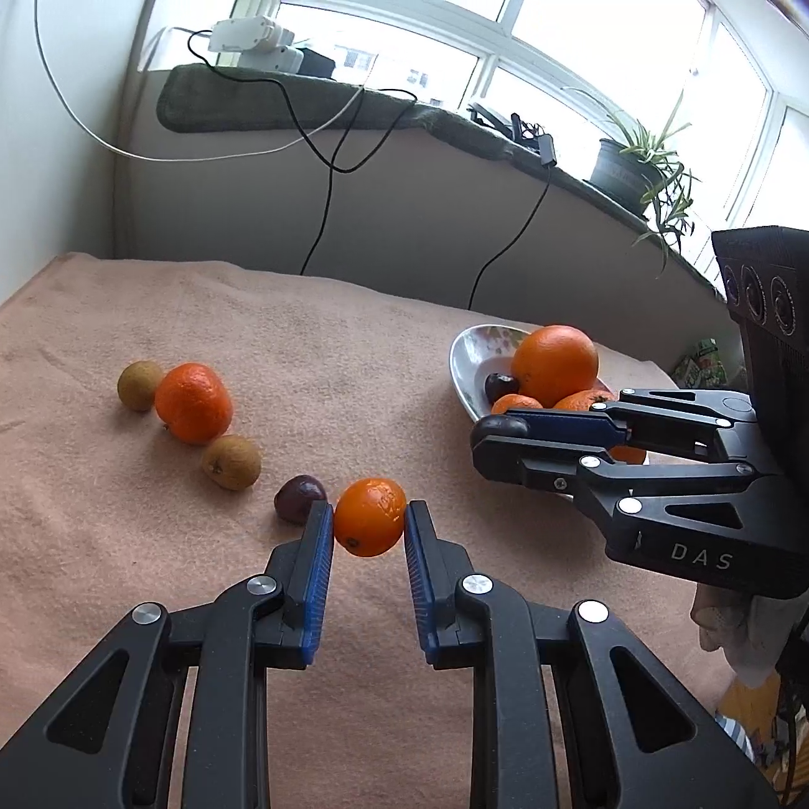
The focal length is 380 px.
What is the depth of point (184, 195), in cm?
36.5
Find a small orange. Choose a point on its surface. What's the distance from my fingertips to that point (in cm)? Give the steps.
Where the fingertips would meet: pixel (368, 513), depth: about 13.1 cm
Small orange: pixel (368, 526), depth: about 11.4 cm
Forward = object depth - fingertip depth = 11.4 - 13.1 = -1.7 cm
Right of the fingertips: about 0.0 cm
Down from the fingertips: about 0.0 cm
Total distance = sqrt(forward^2 + right^2 + down^2) = sqrt((-1.7)^2 + 0.0^2 + 0.0^2) = 1.7 cm
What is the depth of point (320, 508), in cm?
11.6
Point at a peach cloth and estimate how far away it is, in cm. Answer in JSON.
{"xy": [98, 495], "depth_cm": 14.2}
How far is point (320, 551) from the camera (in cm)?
9.5
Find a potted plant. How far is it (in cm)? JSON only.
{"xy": [648, 167], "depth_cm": 38.4}
